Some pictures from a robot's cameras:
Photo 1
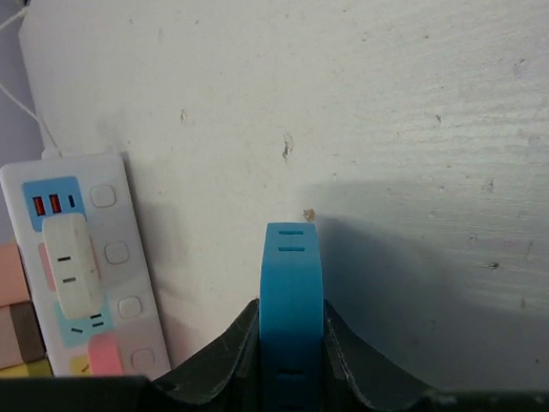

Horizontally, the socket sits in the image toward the left.
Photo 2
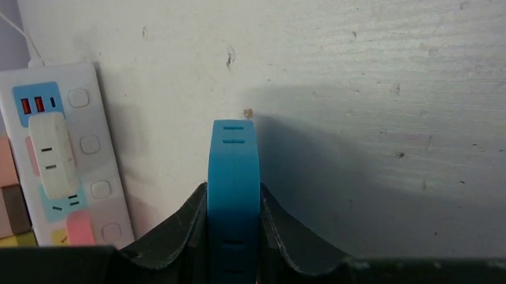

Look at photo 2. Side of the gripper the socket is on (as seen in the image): left
